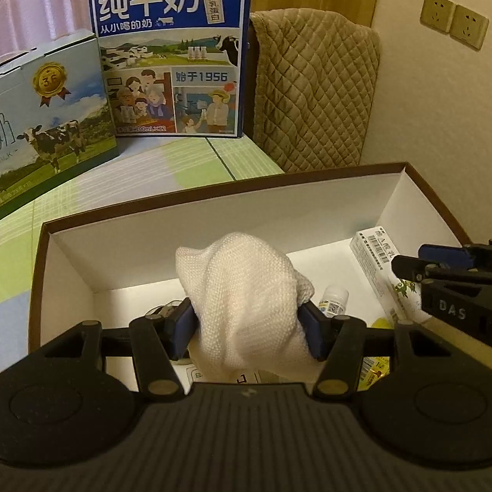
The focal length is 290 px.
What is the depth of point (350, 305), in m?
0.28
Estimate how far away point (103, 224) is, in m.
0.20
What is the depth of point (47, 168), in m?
0.33
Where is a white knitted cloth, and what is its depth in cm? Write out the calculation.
Pixel: (244, 291)
Endpoints: (240, 233), (255, 370)
Apparent size = √((255 − 240)² + (370 − 233)²) = 138 px
Physical size ≈ 6.7 cm
Distance from the camera = focal length × physical size / apparent size = 290 × 6.7 / 138 = 14.1 cm
